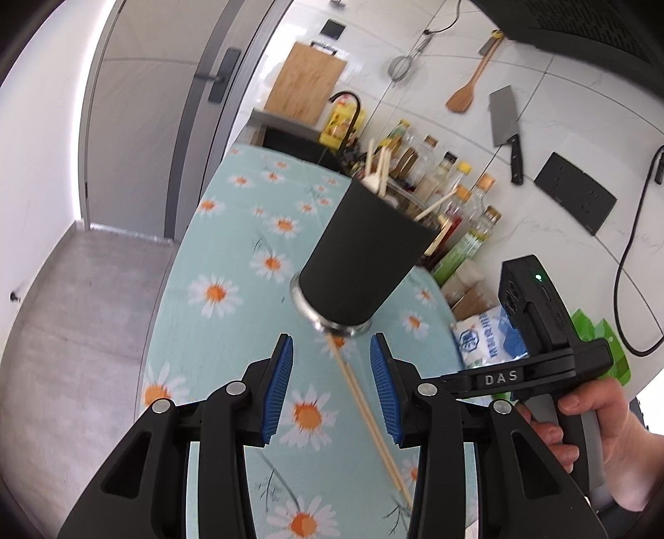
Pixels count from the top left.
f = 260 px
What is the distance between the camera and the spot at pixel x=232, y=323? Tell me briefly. 24.8 centimeters or so.
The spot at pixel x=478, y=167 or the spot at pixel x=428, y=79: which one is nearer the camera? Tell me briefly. The closer one is the spot at pixel x=478, y=167.
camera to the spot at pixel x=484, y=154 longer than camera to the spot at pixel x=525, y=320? yep
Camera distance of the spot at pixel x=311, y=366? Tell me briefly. 25.5 centimeters from the camera.
